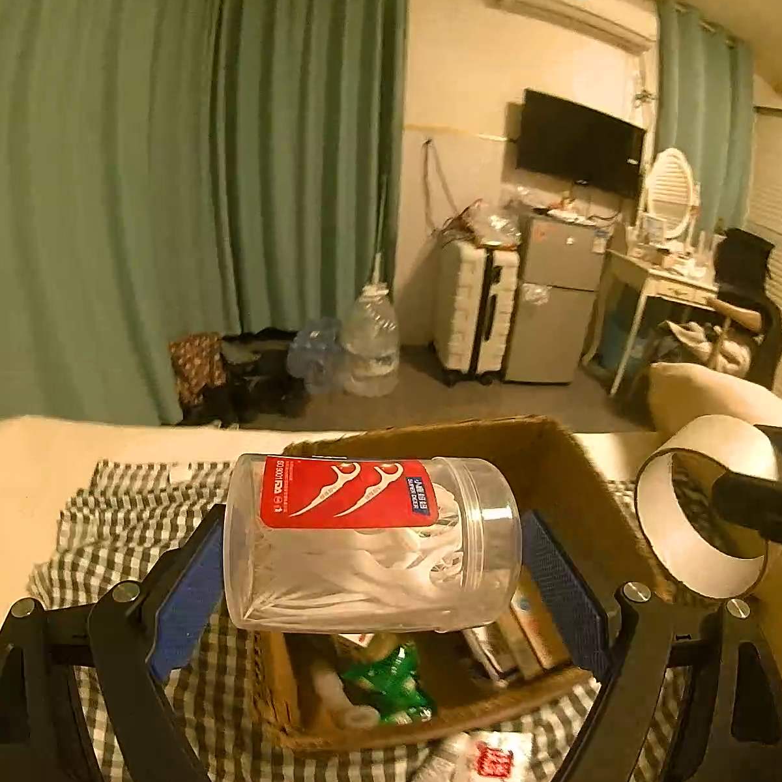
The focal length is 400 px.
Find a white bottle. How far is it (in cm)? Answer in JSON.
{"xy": [371, 328], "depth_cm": 154.6}
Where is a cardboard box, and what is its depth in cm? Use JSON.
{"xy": [549, 474], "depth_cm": 35.8}
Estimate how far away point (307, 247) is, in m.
1.914
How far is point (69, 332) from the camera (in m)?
0.813
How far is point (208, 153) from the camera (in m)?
1.523
